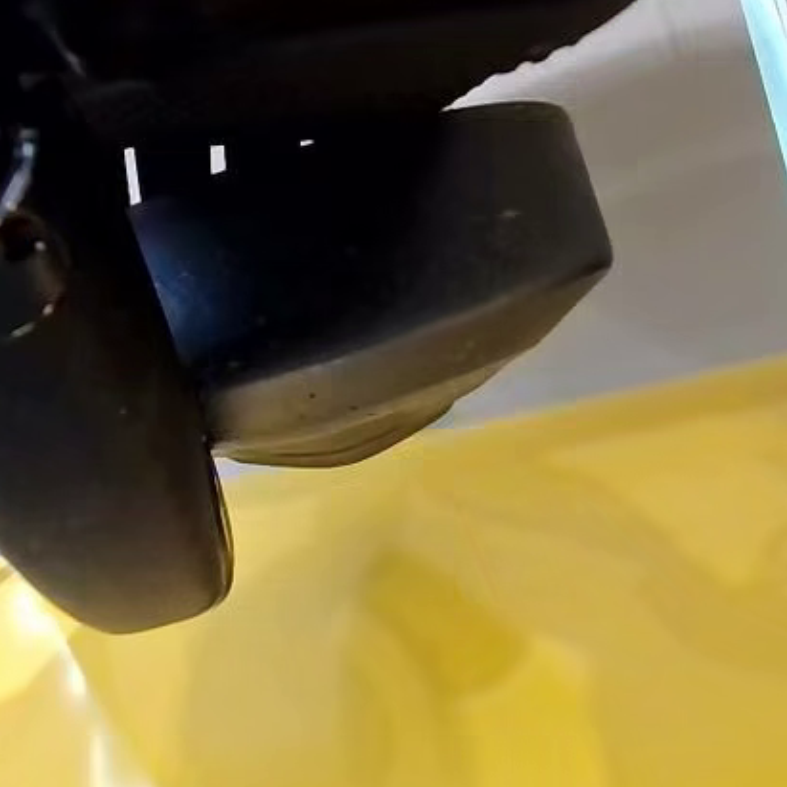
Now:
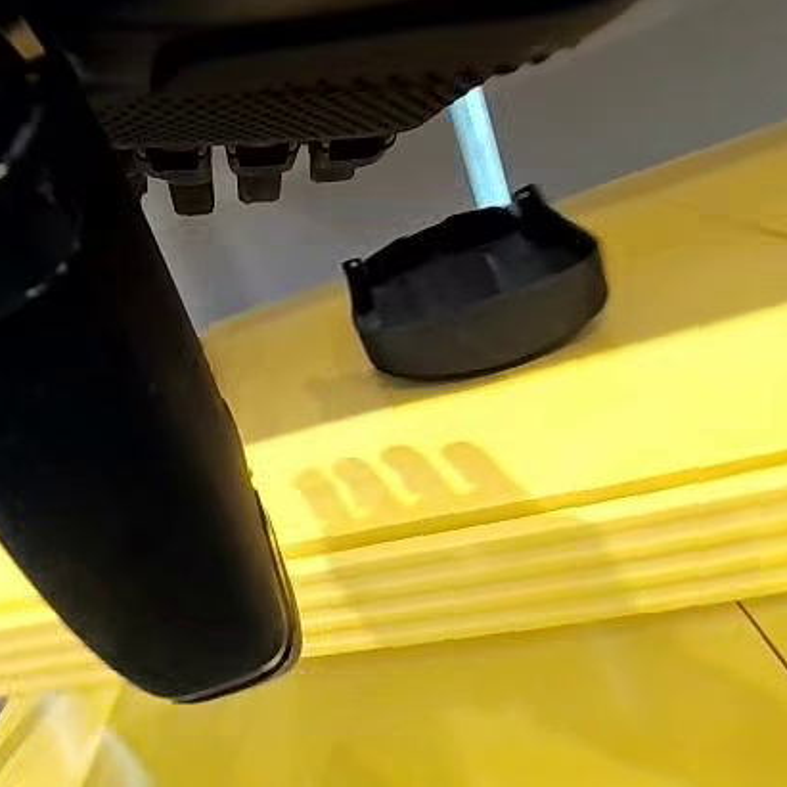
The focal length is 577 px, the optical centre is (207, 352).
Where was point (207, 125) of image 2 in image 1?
on the gripper
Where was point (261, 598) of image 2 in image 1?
on the gripper
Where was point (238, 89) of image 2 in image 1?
on the gripper
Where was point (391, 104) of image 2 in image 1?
on the gripper
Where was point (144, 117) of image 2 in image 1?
on the gripper
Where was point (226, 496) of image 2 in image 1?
on the gripper
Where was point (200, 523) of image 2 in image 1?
on the gripper
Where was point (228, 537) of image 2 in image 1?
on the gripper
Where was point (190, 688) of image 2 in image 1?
on the gripper
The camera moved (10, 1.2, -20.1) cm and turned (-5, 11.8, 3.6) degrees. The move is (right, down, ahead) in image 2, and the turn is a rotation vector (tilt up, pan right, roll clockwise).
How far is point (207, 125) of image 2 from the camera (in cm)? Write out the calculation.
Match in image 1: it moves with the camera, so can't triangulate
Depth by eye ≈ 7.3 cm
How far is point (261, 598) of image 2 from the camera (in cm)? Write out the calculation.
Match in image 1: it moves with the camera, so can't triangulate
Depth by eye ≈ 8.1 cm
